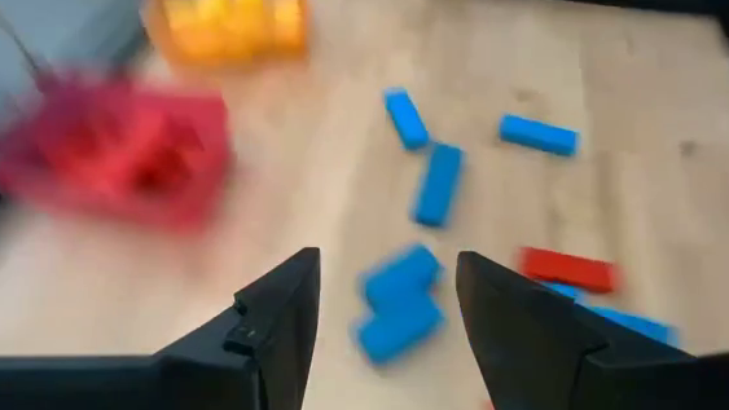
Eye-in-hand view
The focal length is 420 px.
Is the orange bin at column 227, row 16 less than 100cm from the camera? Yep
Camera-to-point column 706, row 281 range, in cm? 36.8
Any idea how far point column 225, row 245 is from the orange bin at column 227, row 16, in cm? 28.4
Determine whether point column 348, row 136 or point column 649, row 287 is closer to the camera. point column 649, row 287
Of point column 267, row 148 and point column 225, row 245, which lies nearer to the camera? point column 225, row 245
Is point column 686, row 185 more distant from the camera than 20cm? Yep
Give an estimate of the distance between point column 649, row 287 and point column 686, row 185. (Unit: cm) 13.5
